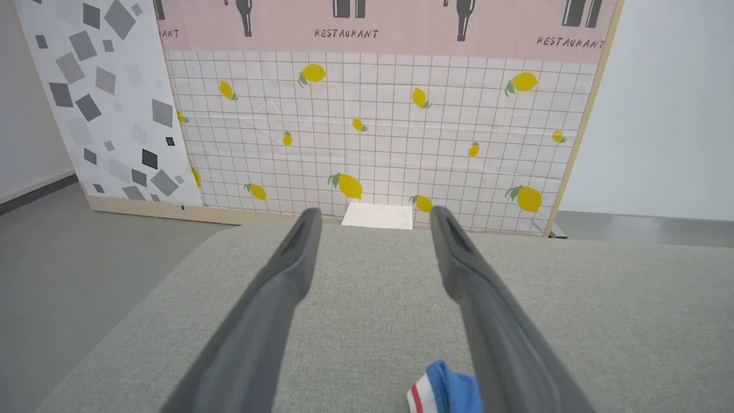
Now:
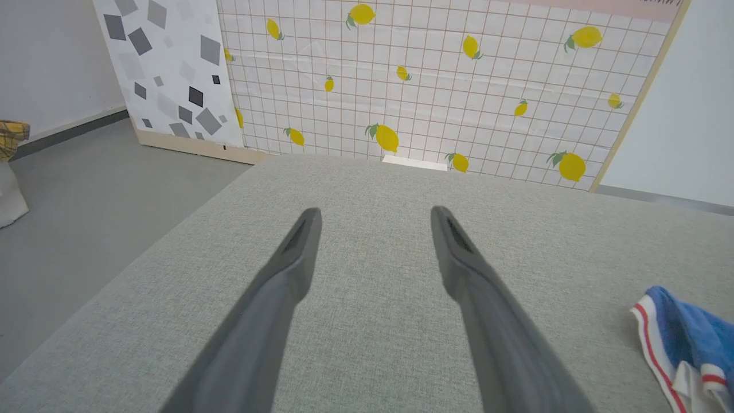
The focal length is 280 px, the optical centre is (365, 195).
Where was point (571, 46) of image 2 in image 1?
[511, 90]
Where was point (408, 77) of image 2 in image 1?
[364, 128]
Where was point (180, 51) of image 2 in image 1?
[131, 115]
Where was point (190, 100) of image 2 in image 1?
[144, 162]
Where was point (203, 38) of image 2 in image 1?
[154, 101]
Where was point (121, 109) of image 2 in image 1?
[70, 174]
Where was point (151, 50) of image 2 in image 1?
[100, 116]
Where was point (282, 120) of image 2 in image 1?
[242, 176]
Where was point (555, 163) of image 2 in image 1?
[513, 197]
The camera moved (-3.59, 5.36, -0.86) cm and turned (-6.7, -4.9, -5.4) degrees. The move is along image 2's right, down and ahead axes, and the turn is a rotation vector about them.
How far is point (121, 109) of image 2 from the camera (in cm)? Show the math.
In image 1: (70, 174)
Lens distortion: too large to triangulate
Estimated depth ≈ 153.0 cm
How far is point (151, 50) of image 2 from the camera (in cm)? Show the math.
In image 1: (100, 116)
Lens distortion: too large to triangulate
Estimated depth ≈ 100.3 cm
